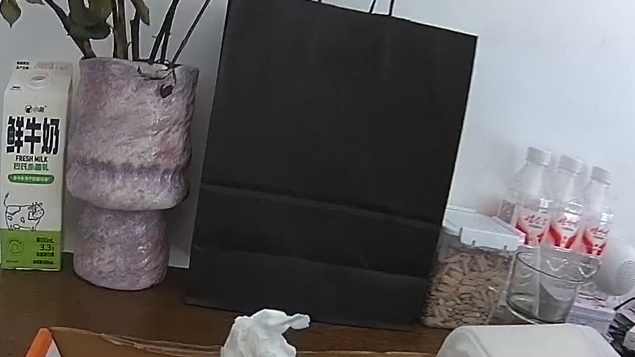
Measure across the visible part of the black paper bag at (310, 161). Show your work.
Physical span ≈ 24.9 cm
Opposite edges: (207, 144), (449, 186)
Span in pixels = sqrt((449 - 207)^2 + (186 - 144)^2) = 246 px
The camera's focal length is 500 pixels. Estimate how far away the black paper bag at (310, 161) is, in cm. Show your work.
Distance = focal length * physical span / span in pixels = 500 * 24.9 / 246 = 50.6 cm
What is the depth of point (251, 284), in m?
0.52
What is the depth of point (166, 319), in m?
0.49
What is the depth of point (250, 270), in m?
0.52
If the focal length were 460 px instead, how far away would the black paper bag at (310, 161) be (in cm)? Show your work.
Distance = focal length * physical span / span in pixels = 460 * 24.9 / 246 = 46.6 cm
